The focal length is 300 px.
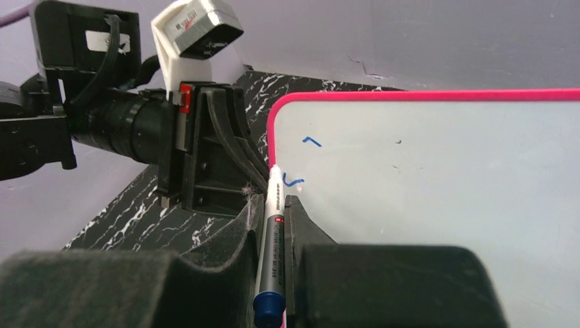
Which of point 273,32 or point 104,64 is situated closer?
point 104,64

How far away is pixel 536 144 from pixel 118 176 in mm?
692

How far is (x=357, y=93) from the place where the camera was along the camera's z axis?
0.19m

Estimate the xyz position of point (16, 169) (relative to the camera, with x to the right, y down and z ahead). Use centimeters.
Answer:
(-18.9, 0.2, 20.3)

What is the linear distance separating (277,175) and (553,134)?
5.80 inches

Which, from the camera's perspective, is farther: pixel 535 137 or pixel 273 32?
pixel 273 32

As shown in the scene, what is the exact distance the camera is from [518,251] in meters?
0.17

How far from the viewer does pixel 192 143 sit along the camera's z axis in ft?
0.71

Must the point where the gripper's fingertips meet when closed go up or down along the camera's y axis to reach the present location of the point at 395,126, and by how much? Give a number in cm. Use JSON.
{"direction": "up", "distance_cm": 4.2}

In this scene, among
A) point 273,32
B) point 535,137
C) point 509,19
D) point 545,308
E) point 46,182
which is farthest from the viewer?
point 273,32

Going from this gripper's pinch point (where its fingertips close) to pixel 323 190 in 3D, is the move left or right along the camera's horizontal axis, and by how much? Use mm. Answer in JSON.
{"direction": "right", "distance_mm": 32}

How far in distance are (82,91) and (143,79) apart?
4.5 cm

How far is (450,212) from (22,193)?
26.55 inches

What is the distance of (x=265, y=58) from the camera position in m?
0.77

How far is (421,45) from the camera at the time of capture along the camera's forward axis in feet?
1.66

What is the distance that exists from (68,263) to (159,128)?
0.21 metres

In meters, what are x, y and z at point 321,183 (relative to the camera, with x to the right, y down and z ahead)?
(0.022, 0.012, 0.214)

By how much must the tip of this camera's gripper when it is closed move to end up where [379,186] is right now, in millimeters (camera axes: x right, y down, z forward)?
(67, -4, 47)

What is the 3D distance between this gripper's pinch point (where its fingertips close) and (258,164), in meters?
0.10

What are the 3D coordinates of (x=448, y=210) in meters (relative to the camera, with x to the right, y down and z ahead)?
(0.097, 0.027, 0.181)

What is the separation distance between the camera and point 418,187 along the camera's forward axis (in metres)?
0.18

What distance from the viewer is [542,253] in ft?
0.54

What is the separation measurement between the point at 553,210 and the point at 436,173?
6.0 centimetres

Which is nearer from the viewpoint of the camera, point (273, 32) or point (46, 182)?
point (46, 182)

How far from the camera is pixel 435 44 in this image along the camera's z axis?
491 millimetres

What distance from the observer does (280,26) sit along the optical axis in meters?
0.66

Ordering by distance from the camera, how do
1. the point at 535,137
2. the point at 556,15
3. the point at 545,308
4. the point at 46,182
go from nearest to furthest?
the point at 535,137 < the point at 545,308 < the point at 556,15 < the point at 46,182
